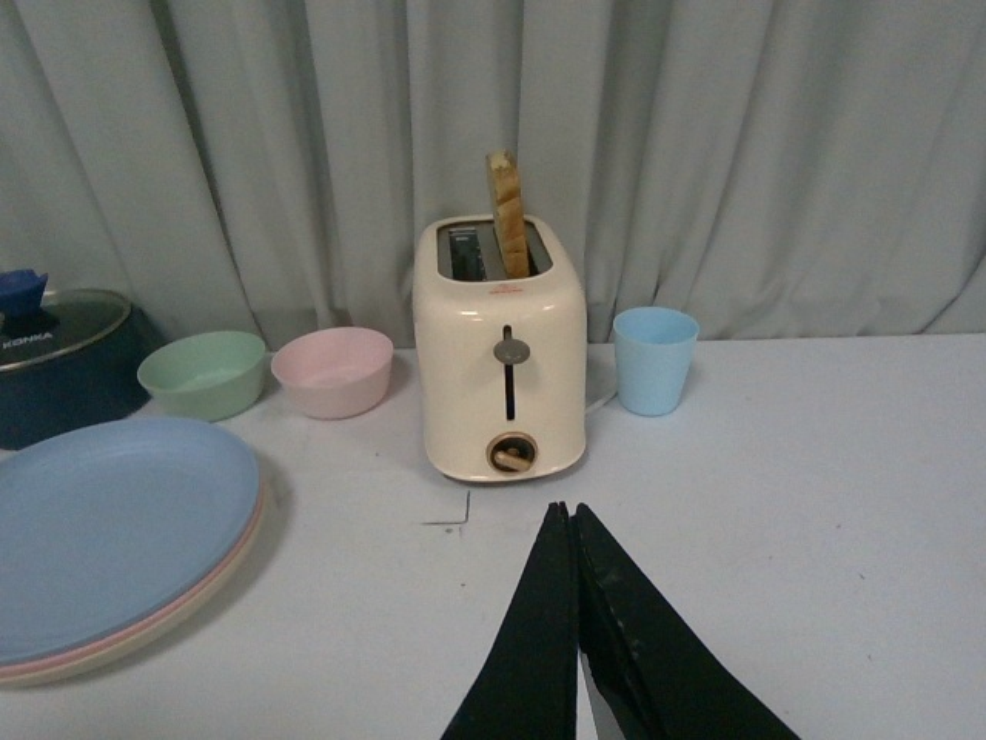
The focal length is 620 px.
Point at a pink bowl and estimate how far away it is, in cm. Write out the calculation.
Position in the image: (333, 370)
Opposite edges: (273, 373), (389, 373)
Span in pixels = 389 - 273 = 116 px
True span ~ 11.2 cm
Depth = focal length * true span / span in pixels = 620 * 11.2 / 116 = 59.9 cm
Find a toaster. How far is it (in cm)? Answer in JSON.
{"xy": [498, 338], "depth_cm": 42.6}
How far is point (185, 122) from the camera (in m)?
0.543
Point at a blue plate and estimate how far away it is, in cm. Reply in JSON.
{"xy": [120, 512], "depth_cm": 47.7}
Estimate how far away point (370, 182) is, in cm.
56.7
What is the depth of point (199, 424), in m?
0.524
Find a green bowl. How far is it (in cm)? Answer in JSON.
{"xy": [201, 370], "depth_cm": 64.5}
